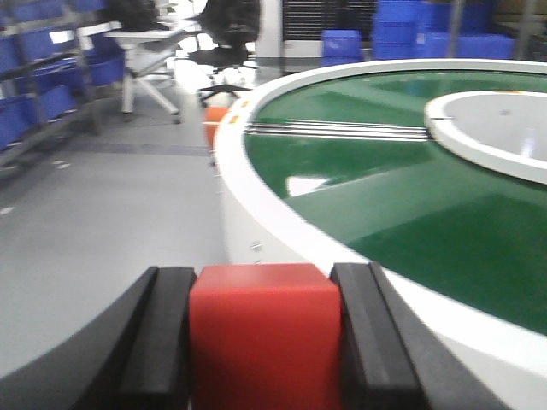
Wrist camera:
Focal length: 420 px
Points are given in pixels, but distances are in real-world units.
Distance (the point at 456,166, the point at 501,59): 2.04m.
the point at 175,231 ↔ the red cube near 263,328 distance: 2.14m.
